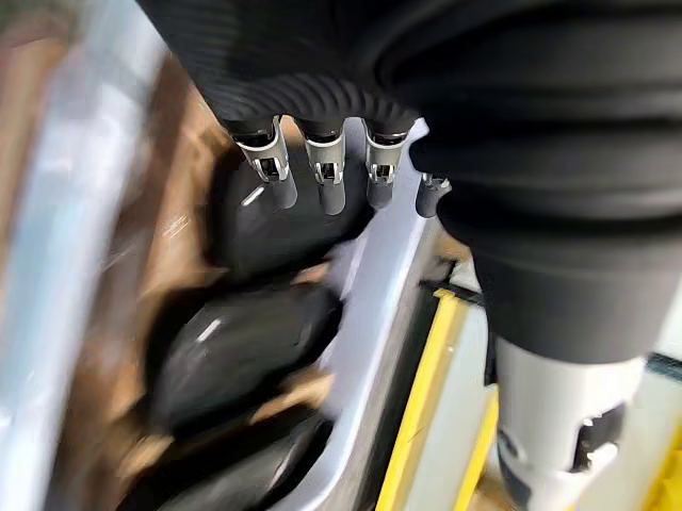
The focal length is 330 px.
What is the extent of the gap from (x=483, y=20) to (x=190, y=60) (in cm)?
6.7

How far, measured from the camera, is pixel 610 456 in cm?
7.6

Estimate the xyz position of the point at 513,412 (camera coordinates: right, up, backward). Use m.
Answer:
(0.039, -0.033, -0.080)

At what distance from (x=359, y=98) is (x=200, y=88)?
44 millimetres

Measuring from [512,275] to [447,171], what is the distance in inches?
0.93

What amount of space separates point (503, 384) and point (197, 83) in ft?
0.361

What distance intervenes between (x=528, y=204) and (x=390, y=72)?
1.40 inches

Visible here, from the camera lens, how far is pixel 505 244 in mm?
61

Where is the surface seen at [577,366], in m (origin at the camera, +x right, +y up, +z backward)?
(0.044, -0.018, -0.065)

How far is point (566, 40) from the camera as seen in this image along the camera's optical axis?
0.044 m

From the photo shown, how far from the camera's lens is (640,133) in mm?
46

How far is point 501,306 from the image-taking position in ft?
0.233

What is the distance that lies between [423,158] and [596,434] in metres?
0.070

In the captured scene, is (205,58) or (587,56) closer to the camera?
(587,56)

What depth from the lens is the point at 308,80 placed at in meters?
0.083

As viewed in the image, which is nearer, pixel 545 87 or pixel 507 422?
pixel 545 87

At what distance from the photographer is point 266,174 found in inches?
5.59

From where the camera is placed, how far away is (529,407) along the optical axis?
75 millimetres

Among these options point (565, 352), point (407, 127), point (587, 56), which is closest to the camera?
point (587, 56)

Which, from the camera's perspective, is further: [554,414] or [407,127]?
[407,127]

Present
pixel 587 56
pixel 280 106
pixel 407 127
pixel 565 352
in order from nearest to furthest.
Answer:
1. pixel 587 56
2. pixel 565 352
3. pixel 280 106
4. pixel 407 127

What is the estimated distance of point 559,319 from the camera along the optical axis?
0.203 feet

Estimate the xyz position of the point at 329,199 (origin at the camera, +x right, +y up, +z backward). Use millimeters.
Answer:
(-10, 38, -170)
